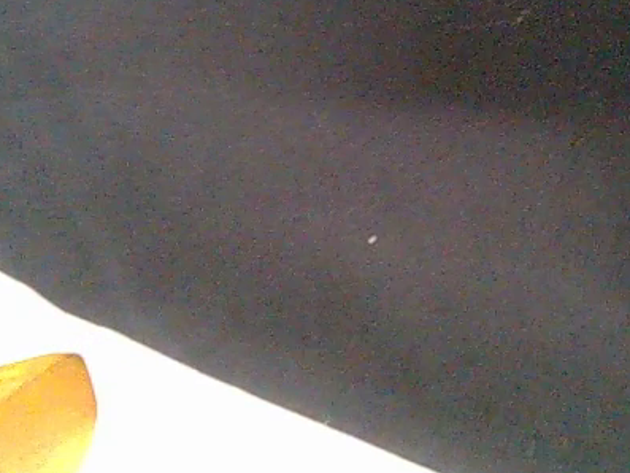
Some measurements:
Query: Tell me if the tool tip is pointed at the black cloth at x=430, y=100 with no more than 10 millimeters of miss. Return a boolean.
Result: False
Query: How much further along its pointing direction must the tool tip go to reach the level of the black cloth (mm)?
Result: 45 millimeters.
